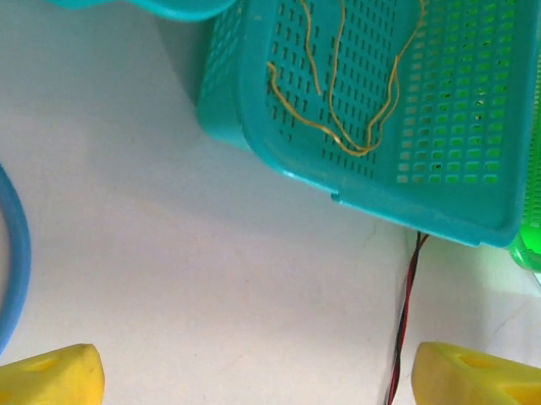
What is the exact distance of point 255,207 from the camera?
0.280m

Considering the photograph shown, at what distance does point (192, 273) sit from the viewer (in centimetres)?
24.8

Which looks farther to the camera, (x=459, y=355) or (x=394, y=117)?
(x=394, y=117)

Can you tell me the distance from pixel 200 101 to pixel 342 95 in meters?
0.137

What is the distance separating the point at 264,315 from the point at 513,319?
0.443 meters

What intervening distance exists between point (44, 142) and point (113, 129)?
0.119 ft

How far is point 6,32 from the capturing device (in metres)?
0.186

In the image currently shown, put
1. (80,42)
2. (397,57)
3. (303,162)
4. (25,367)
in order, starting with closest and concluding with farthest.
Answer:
(25,367)
(303,162)
(80,42)
(397,57)

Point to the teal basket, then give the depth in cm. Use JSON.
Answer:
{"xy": [454, 174], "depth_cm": 33.0}

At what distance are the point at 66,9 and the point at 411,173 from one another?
28.0 cm

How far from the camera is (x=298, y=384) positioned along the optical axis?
0.998 feet

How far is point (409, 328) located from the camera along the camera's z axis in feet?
1.309

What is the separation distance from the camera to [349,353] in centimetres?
34.2

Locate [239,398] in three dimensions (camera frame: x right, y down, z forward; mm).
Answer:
(-21, 134, 270)

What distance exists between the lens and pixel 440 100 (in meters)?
0.352

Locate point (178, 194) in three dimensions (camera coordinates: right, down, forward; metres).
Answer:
(-0.056, -0.005, 0.242)

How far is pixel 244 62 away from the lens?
0.147 metres

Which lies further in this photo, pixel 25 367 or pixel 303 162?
pixel 303 162
